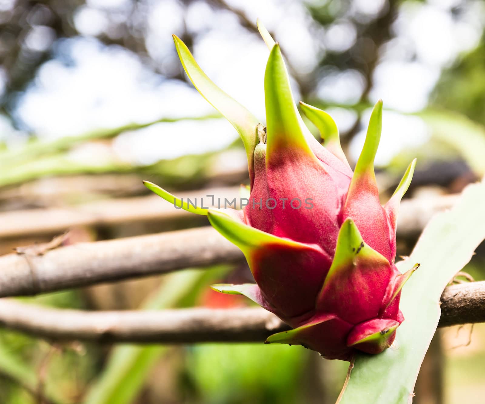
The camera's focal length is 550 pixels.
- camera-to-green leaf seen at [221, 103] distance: 10.6 inches
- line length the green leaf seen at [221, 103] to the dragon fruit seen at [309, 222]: 2.9 inches
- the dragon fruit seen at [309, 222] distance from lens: 9.9 inches
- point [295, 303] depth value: 10.1 inches
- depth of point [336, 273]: 9.6 inches
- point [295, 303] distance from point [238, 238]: 1.7 inches
